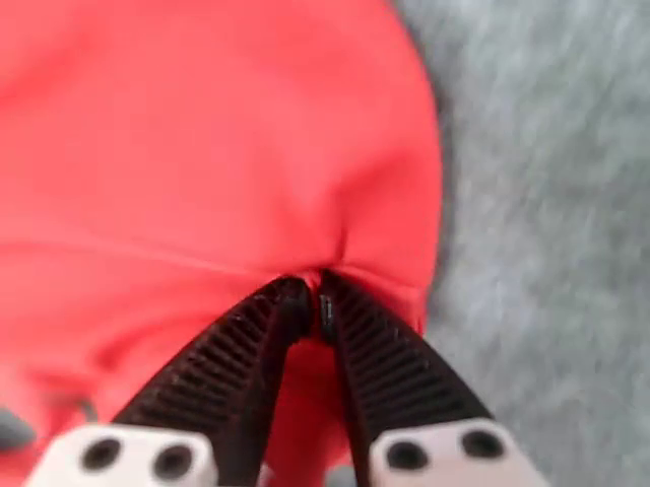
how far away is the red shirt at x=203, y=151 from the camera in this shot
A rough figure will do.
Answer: 0.11 meters
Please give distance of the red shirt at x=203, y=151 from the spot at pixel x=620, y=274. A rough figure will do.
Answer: 0.11 meters
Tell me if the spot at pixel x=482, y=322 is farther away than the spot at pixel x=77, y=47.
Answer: yep
